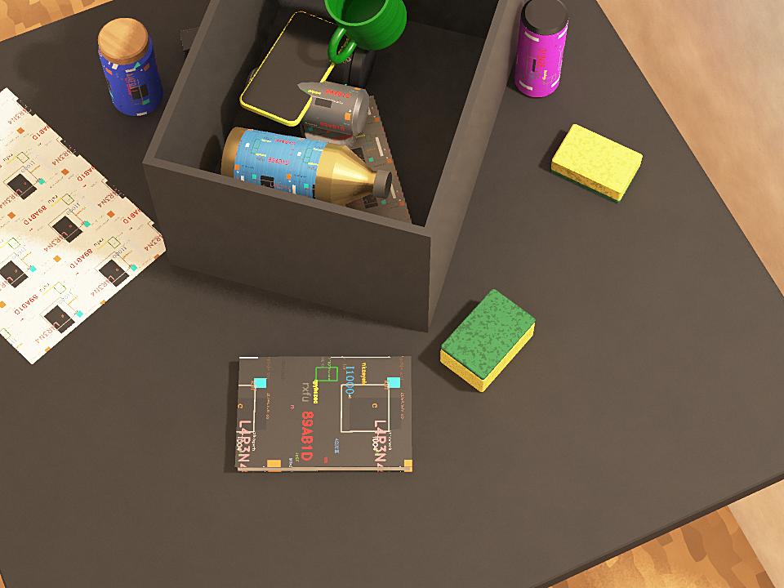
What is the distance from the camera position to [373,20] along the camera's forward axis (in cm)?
179.1

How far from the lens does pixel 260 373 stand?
1773 millimetres

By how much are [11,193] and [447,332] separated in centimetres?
52.6

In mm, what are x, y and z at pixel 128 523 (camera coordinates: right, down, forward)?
(-273, 238, 1717)

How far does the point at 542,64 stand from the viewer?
1879 mm

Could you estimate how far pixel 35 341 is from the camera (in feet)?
5.935

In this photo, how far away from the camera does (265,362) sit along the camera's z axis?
5.837 ft

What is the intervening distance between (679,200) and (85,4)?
4.746 feet

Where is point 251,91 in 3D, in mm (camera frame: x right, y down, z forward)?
(-155, -225, 1833)

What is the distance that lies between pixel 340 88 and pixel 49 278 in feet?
1.271

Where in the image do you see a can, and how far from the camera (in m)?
(541, 46), 1.849 m

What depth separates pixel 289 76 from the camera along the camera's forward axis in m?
1.846

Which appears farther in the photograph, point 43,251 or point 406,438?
point 43,251

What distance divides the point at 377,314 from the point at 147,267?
26.6cm

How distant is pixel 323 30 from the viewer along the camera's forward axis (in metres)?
1.882

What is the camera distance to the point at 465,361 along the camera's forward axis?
175.2 centimetres

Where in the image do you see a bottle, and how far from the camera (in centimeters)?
(301, 167), 178.0 centimeters

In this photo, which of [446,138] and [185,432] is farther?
[446,138]
